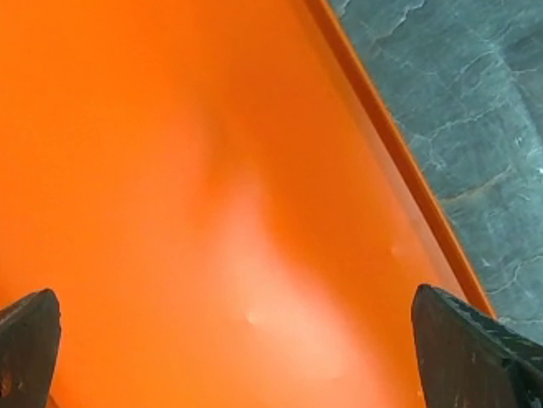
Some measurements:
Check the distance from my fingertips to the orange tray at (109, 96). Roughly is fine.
0.16 m.

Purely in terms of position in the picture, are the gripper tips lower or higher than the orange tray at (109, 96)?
Lower.

